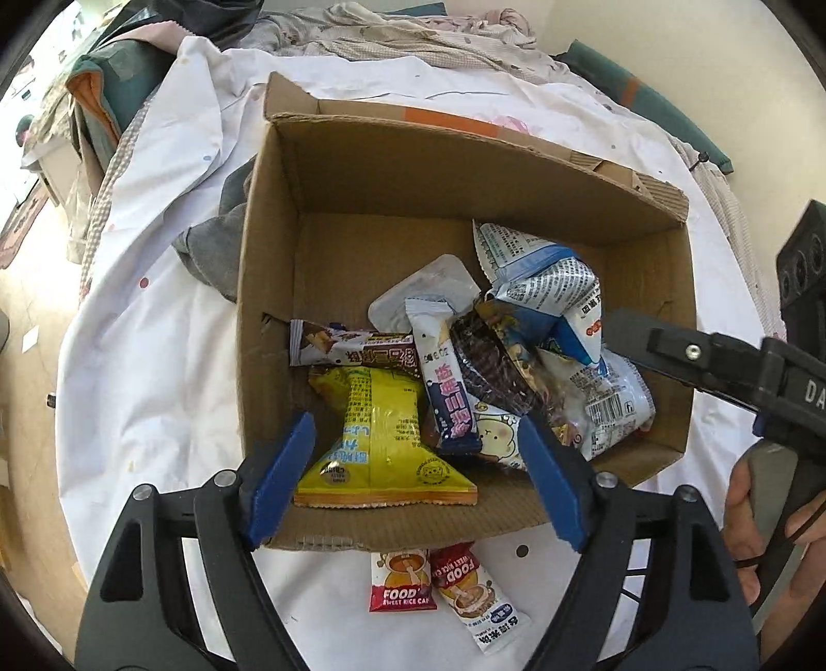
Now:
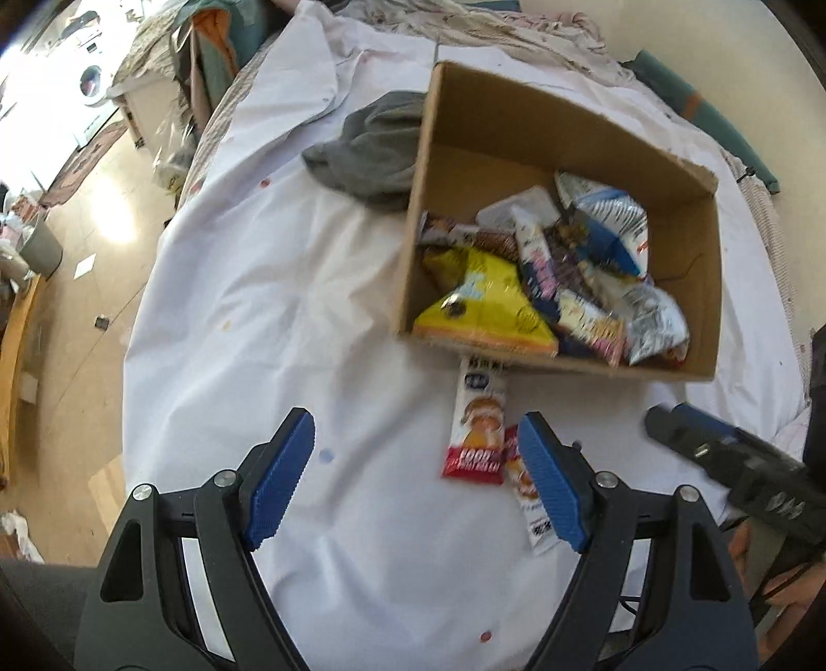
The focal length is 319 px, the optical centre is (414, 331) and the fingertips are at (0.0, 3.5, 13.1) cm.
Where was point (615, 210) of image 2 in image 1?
[555, 287]
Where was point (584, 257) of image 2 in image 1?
[517, 341]
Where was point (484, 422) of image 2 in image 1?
[405, 561]
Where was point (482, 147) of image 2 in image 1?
[372, 208]
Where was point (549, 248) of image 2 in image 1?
[463, 354]
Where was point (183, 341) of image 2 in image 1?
[101, 478]
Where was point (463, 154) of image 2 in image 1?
[351, 219]
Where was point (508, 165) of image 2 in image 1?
[412, 223]
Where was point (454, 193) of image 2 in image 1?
[343, 277]
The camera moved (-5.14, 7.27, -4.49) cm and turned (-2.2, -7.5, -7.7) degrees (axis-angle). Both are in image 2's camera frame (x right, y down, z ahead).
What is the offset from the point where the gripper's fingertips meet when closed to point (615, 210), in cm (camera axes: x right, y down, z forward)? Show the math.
Match in image 1: (555, 287)
Lens distortion: too large to triangulate
Depth ~ 19.2 cm
Right of the camera ~ 15.1 cm
Down from the camera ~ -9.1 cm
Offset = (right, down, depth) - fingertips = (15.1, -9.1, 19.2) - (0.0, 3.5, 13.1) = (15.1, -12.6, 6.1) cm
If I closed now, would that point be between the fingertips? no
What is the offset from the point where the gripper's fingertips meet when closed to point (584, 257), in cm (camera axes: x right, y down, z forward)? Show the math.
Match in image 1: (517, 341)
Lens distortion: too large to triangulate
Depth ~ 24.2 cm
Right of the camera ~ 14.7 cm
Down from the camera ~ -6.4 cm
Offset = (right, down, depth) - fingertips = (14.7, -6.4, 24.2) - (0.0, 3.5, 13.1) = (14.7, -9.9, 11.1) cm
If I closed now, would that point be between the fingertips? no
